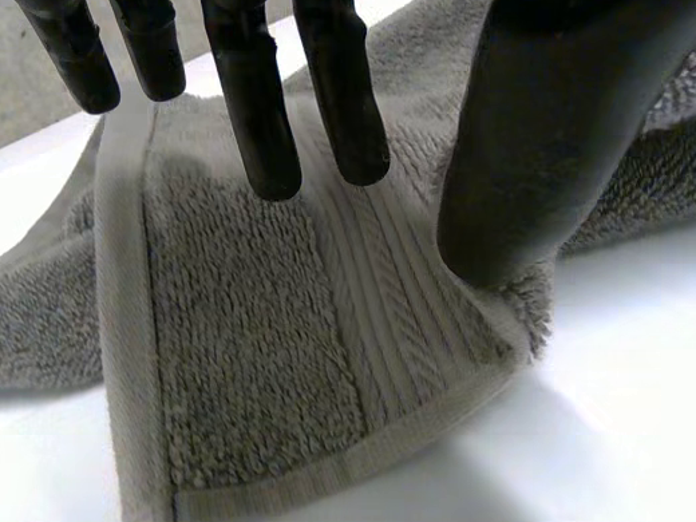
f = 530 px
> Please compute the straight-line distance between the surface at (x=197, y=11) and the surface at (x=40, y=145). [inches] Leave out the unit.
10.0
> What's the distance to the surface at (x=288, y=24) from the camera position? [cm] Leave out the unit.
66.3
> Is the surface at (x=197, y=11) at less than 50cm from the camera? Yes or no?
No
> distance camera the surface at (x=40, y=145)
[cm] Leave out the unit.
56.6
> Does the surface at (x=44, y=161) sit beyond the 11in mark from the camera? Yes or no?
Yes
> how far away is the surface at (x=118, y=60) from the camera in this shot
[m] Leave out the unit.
0.621
